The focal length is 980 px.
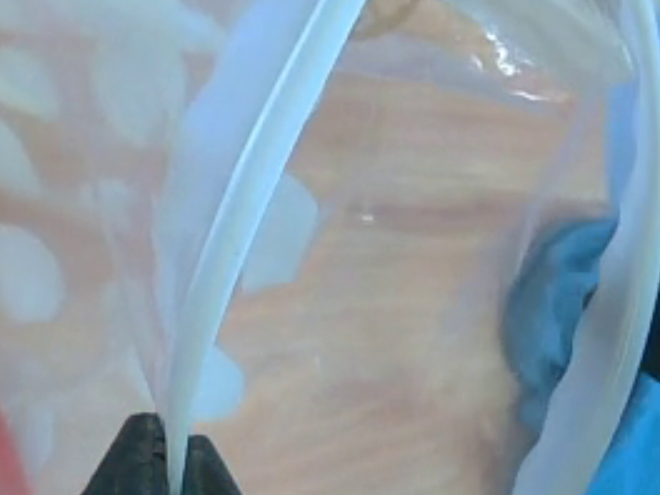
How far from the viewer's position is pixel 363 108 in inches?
21.12

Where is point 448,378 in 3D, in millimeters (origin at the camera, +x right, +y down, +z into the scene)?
(67, 76, 573)

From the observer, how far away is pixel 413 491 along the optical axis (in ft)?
1.787

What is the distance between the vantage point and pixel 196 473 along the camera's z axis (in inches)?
4.70

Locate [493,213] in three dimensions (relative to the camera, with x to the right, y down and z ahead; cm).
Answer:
(9.6, -1.9, 61.3)

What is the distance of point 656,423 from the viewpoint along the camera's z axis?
0.585 m

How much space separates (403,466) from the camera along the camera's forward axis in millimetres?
541

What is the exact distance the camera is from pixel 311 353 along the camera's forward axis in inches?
19.43

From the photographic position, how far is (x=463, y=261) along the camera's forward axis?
58.9 cm

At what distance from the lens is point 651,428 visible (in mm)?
584

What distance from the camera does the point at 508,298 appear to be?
2.034ft

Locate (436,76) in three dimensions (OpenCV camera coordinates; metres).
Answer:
(0.058, -0.097, 0.583)
